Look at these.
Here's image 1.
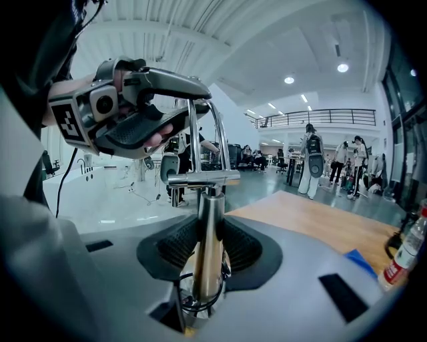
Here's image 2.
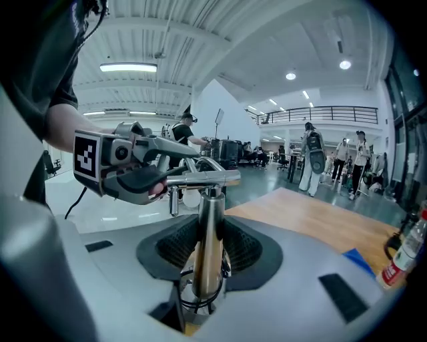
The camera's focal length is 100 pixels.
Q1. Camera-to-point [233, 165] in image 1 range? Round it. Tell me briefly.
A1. Roughly 372 cm from the viewpoint.

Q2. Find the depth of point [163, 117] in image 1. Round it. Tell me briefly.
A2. The camera is 11 cm from point [163, 117] in image 1.

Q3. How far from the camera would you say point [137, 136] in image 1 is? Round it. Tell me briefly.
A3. Roughly 9 cm from the viewpoint.

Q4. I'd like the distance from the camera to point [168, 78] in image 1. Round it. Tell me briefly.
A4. Roughly 9 cm from the viewpoint.

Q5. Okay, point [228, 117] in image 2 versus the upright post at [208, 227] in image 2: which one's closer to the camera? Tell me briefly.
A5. It's the upright post at [208, 227] in image 2.

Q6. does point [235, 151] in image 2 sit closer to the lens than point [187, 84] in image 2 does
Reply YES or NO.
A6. NO.

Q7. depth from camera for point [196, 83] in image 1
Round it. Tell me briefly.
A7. Roughly 10 cm.

